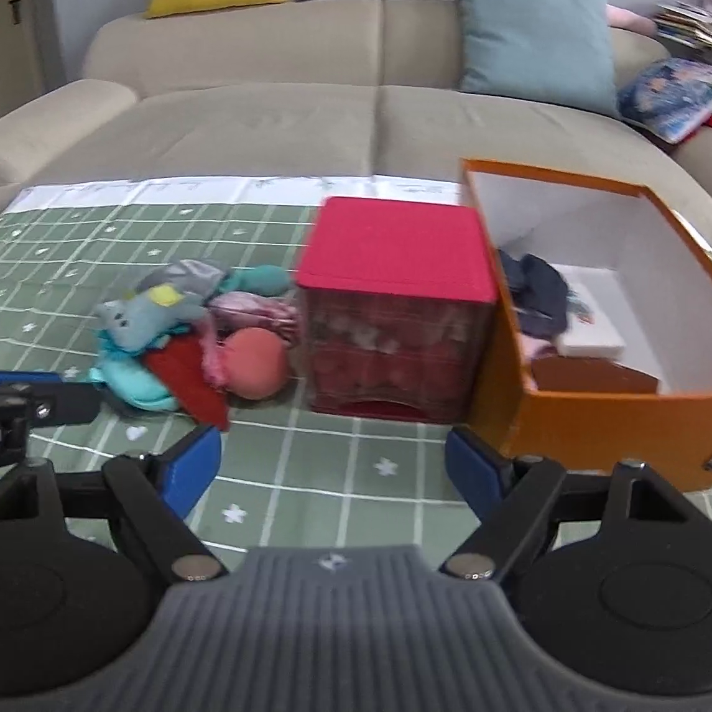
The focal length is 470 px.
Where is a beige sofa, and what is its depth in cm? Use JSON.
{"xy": [279, 114], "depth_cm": 87.0}
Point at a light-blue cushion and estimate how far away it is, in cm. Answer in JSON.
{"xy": [535, 33], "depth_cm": 94.0}
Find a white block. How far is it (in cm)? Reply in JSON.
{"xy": [591, 332], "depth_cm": 36.3}
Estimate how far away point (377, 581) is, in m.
0.05
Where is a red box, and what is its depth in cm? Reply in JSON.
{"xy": [395, 271], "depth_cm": 27.2}
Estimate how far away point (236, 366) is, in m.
0.32
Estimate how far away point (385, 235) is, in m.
0.30
